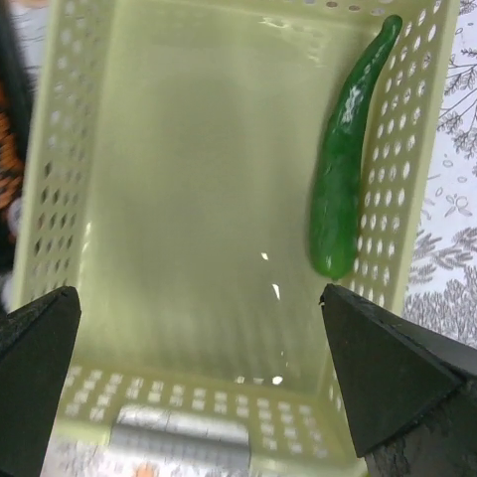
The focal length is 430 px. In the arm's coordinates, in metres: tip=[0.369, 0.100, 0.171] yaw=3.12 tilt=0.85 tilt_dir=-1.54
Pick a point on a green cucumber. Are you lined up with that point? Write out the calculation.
Green cucumber: at (333, 211)
Where the gripper would land if lowered straight down: (215, 261)
Error right in the picture ≈ 0.078 m
Error up in the picture ≈ 0.036 m
Picture right, in the arm's axes = (cos(yaw), sin(yaw)) = (cos(3.12), sin(3.12)) = (-1.000, 0.022)
Picture up, in the arm's axes = (-sin(yaw), cos(yaw)) = (-0.022, -1.000)
Move = error right × picture right + error up × picture up = 0.078 × (-1.000, 0.022) + 0.036 × (-0.022, -1.000) = (-0.079, -0.034) m
Target = tip + move = (0.369, 0.100) + (-0.079, -0.034) = (0.290, 0.066) m
Length of the move = √((-0.079)² + (-0.034)²) = 0.086 m
Lined up (within 0.02 m)? 0.086 ≥ 0.02, so no
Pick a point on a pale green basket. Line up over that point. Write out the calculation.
Pale green basket: at (190, 84)
Where the gripper would land if lowered straight down: (215, 261)
Error right in the picture ≈ -0.017 m
Error up in the picture ≈ 0.127 m
Picture right, in the arm's axes = (cos(yaw), sin(yaw)) = (cos(3.12), sin(3.12)) = (-1.000, 0.022)
Picture up, in the arm's axes = (-sin(yaw), cos(yaw)) = (-0.022, -1.000)
Move = error right × picture right + error up × picture up = -0.017 × (-1.000, 0.022) + 0.127 × (-0.022, -1.000) = (0.014, -0.127) m
Target = tip + move = (0.369, 0.100) + (0.014, -0.127) = (0.383, -0.027) m
Length of the move = √(0.014² + (-0.127)²) = 0.128 m
Lined up before moving (within 0.02 m)? 0.128 ≥ 0.02, so no
